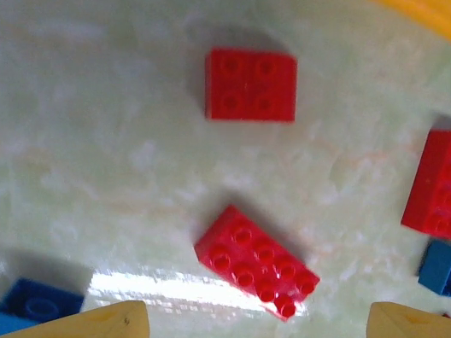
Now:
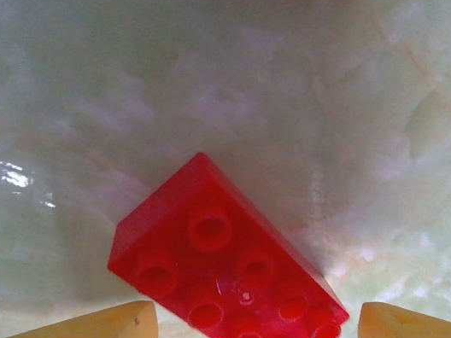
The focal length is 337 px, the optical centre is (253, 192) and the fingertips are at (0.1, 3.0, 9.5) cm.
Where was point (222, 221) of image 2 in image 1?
[247, 232]
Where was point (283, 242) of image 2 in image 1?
[277, 242]
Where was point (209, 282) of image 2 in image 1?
[244, 264]
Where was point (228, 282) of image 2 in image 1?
[254, 262]
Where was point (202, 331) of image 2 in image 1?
[244, 291]
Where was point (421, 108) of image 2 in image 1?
[335, 166]
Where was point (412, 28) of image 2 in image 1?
[320, 131]
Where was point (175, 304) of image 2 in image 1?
[230, 277]
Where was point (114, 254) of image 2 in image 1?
[201, 255]
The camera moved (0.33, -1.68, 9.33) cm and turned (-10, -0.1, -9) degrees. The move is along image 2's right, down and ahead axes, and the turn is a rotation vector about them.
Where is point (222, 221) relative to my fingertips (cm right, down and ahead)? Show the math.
Match in image 1: (247, 232)
Lens distortion: small
With the camera's turn undone = (247, 232) rotated by (10, 0.1, 9) degrees = (246, 172)
Shift in y = 172 − 221 = -49 px
Pixels from centre = 172 − 192 = -20 px
Depth = (focal length × move down − pixels from centre × move ahead) ÷ shift = (337 × (-1.68) − (-20) × 9.33) ÷ (-49) = (-566.16 − (-186.6)) ÷ (-49) = -379.56 ÷ (-49) = 7.7 cm
Right of the camera = (x − centre x) × depth ÷ focal length = (222 − 253) × 7.7 ÷ 337 = -0.7 cm
Down from the camera = (y − centre y) × depth ÷ focal length = (221 − 192) × 7.7 ÷ 337 = 0.7 cm
Offset = (right, down, depth) − fingertips = (-0.7, 0.7, 7.7) − (0.1, 3.0, 9.5) = (-0.8, -2.3, -1.8) cm
Between the fingers? no
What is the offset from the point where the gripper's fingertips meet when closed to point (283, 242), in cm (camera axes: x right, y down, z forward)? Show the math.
Match in image 1: (277, 242)
Lens distortion: small
With the camera's turn undone = (277, 242) rotated by (10, 0.1, 9) degrees = (274, 186)
Shift in y = 186 − 242 = -56 px
Pixels from centre = 186 − 192 = -6 px
Depth = (focal length × move down − pixels from centre × move ahead) ÷ shift = (337 × (-1.68) − (-6) × 9.33) ÷ (-56) = (-566.16 − (-55.98)) ÷ (-56) = -510.18 ÷ (-56) = 9.1 cm
Right of the camera = (x − centre x) × depth ÷ focal length = (283 − 253) × 9.1 ÷ 337 = 0.8 cm
Down from the camera = (y − centre y) × depth ÷ focal length = (242 − 192) × 9.1 ÷ 337 = 1.4 cm
Offset = (right, down, depth) − fingertips = (0.8, 1.4, 9.1) − (0.1, 3.0, 9.5) = (0.7, -1.6, -0.4) cm
Between the fingers? maybe
